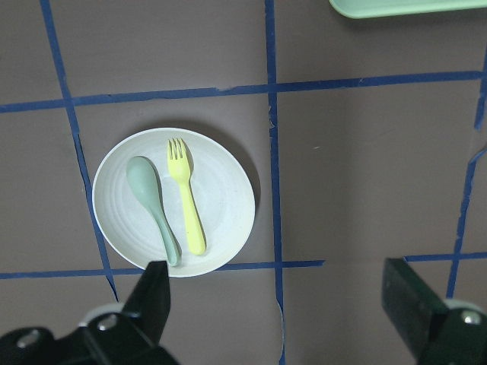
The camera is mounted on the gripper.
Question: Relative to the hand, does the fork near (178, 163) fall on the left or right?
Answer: Left.

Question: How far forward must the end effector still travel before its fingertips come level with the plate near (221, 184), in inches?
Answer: About 11.3 inches.

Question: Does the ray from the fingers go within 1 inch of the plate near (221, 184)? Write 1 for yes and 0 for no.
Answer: 0

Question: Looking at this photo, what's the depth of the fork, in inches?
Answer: About 16.7 inches.

